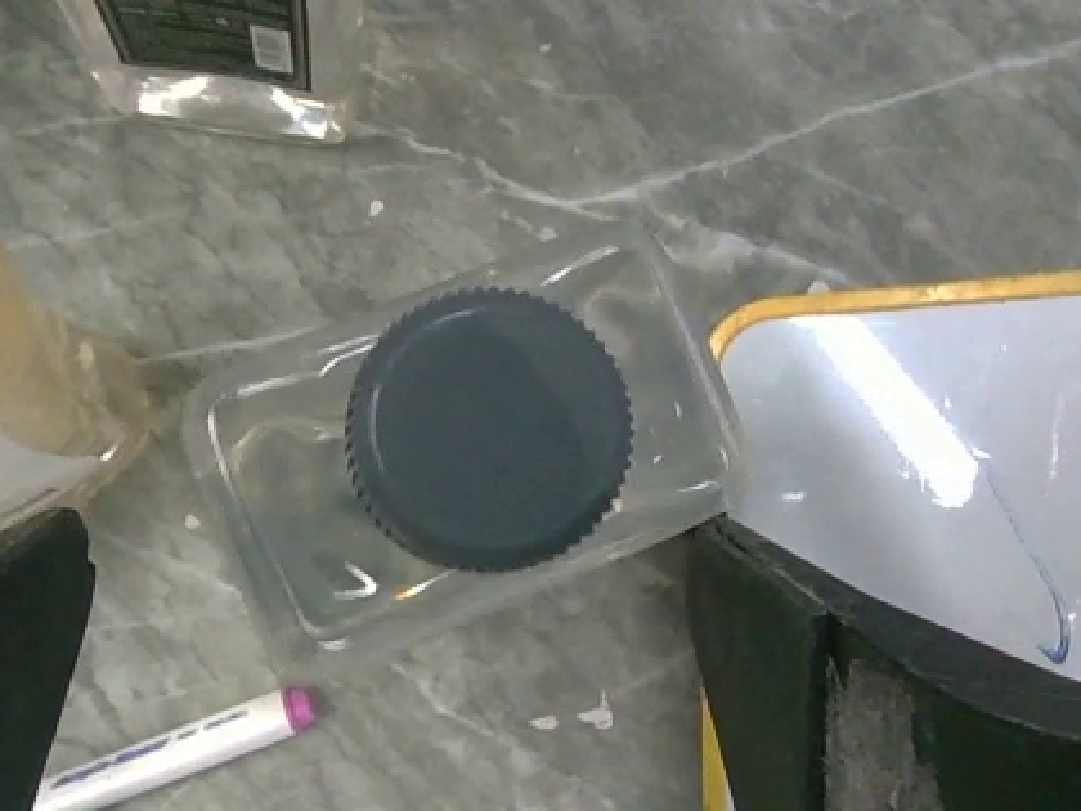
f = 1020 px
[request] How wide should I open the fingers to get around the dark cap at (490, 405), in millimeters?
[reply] Around 35 millimetres
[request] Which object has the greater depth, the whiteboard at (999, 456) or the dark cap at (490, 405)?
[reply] The whiteboard
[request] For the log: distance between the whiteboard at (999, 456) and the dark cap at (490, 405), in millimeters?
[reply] Around 182 millimetres
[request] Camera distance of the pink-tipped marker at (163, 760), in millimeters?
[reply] Around 276 millimetres
